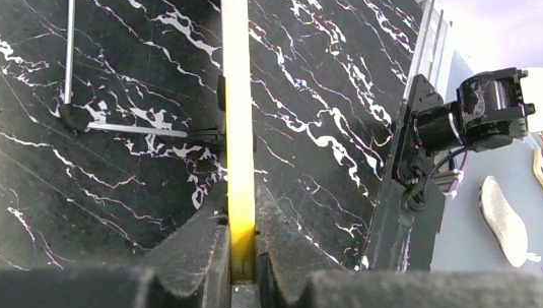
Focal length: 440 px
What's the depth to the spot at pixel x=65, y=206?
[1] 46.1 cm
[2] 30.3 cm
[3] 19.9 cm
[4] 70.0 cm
2
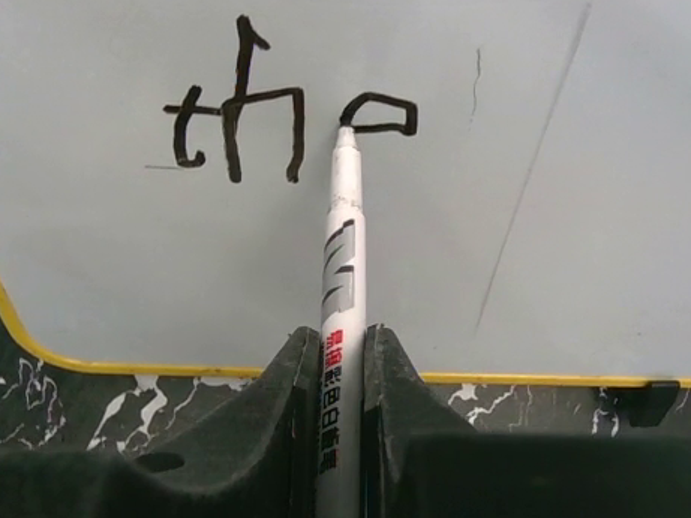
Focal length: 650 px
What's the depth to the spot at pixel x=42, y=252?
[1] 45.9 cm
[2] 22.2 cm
2
